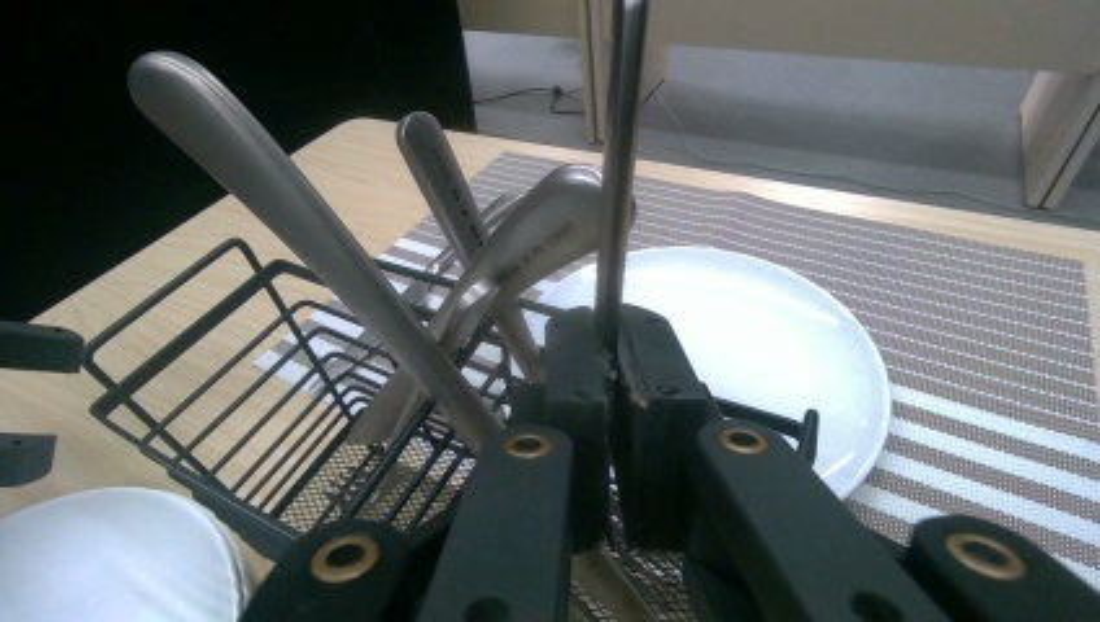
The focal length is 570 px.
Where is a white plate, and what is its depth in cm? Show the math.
Location: (777, 343)
Edges: (656, 250), (885, 437)
Size in pixels = sqrt((885 - 656)^2 + (437 - 250)^2) = 296 px
True size ≈ 17.3 cm
Depth = focal length * true size / size in pixels = 570 * 17.3 / 296 = 33.3 cm
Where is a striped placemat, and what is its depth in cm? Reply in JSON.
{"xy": [971, 309], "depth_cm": 33.5}
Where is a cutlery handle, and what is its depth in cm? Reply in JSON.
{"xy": [188, 104], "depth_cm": 10.0}
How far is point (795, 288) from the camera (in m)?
0.342
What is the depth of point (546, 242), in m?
0.107
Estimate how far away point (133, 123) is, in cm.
113.1
